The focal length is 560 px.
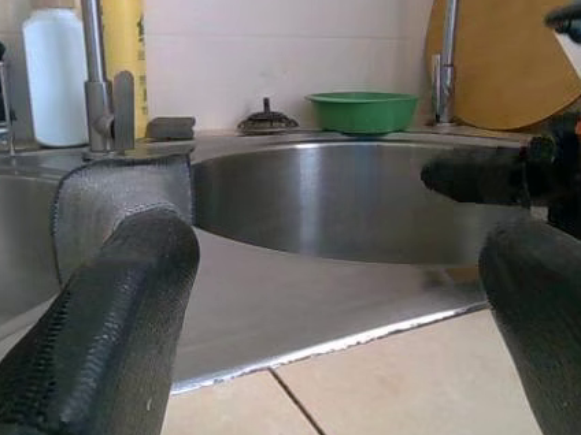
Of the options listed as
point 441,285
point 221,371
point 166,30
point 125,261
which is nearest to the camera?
point 125,261

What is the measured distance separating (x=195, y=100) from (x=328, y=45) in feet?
0.652

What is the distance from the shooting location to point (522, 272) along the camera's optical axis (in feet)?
0.289

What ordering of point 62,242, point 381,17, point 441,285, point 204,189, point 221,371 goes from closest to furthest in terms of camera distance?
point 221,371, point 441,285, point 62,242, point 204,189, point 381,17

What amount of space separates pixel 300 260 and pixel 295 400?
0.399 ft

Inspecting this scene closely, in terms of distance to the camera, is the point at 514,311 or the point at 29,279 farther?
the point at 29,279

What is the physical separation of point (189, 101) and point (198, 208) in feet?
0.648

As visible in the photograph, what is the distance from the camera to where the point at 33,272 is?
1.548 feet

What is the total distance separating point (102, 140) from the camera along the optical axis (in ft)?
1.659

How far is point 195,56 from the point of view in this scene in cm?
64.9

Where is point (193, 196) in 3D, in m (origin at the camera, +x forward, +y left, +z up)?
(0.513, 0.088, 0.020)

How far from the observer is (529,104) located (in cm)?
64.6

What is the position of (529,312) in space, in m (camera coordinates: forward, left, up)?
(0.085, -0.037, -0.015)

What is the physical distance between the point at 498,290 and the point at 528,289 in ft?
0.036

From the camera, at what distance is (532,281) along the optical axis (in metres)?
0.085

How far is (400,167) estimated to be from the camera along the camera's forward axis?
2.059ft

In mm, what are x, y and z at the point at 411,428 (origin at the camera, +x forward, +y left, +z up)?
(152, -33, -57)

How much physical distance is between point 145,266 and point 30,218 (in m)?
0.434

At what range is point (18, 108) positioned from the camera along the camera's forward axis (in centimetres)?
55.6

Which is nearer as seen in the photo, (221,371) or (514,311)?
(514,311)

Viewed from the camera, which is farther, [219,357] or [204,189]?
[204,189]

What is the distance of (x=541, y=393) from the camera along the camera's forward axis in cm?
8.4

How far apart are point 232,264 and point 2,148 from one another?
0.360 metres
